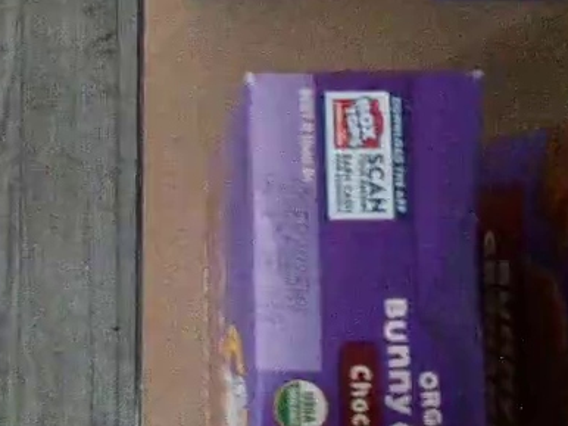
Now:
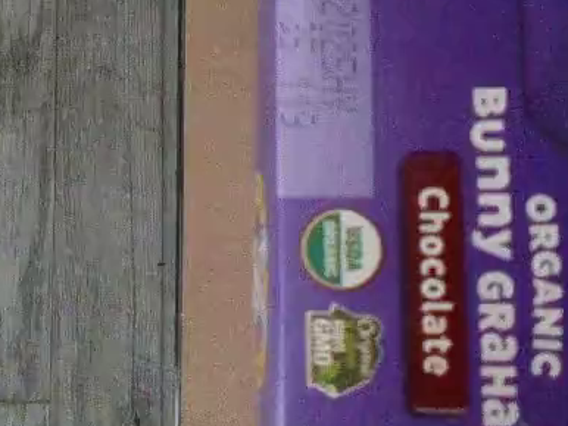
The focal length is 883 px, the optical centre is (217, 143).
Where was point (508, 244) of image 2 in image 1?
[408, 404]
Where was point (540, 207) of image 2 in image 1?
[428, 380]
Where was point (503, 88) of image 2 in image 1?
[405, 299]
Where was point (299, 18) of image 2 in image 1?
[271, 248]
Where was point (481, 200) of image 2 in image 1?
[391, 374]
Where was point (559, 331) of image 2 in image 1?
out of view
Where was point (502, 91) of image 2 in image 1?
[404, 301]
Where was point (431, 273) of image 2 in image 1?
[360, 424]
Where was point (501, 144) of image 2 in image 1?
[403, 337]
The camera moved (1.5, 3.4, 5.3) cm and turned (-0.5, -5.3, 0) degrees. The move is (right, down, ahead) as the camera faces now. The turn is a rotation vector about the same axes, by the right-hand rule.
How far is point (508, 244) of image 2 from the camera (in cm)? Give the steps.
In image 1: (408, 404)
Lens distortion: small
With the camera's turn undone = (408, 404) rotated by (0.5, 5.3, 0) degrees = (495, 402)
Disparity in y = 402 − 244 = 158 px
Pixels from centre = 402 − 143 = 259 px
Depth = (focal length × move down − pixels from centre × move ahead) ÷ disparity = (883 × 3.4 − 259 × 5.3) ÷ 158 = (3002.2 − 1372.7) ÷ 158 = 1629.5 ÷ 158 = 10.3 cm
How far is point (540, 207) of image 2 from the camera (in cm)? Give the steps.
In image 1: (428, 380)
Lens distortion: small
With the camera's turn undone = (428, 380) rotated by (0.5, 5.3, 0) degrees = (516, 378)
Disparity in y = 378 − 207 = 171 px
Pixels from centre = 378 − 143 = 235 px
Depth = (focal length × move down − pixels from centre × move ahead) ÷ disparity = (883 × 3.4 − 235 × 5.3) ÷ 171 = (3002.2 − 1245.5) ÷ 171 = 1756.7 ÷ 171 = 10.3 cm
